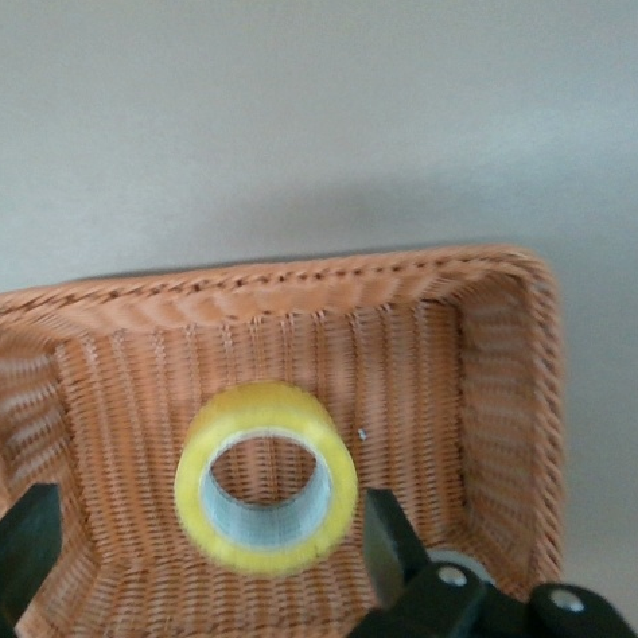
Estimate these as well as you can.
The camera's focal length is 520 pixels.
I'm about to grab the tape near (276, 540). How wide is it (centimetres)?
11.1 cm

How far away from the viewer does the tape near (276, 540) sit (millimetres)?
337 mm

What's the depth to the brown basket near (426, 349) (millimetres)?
355 mm

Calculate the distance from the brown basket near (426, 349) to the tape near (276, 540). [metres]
0.161 m

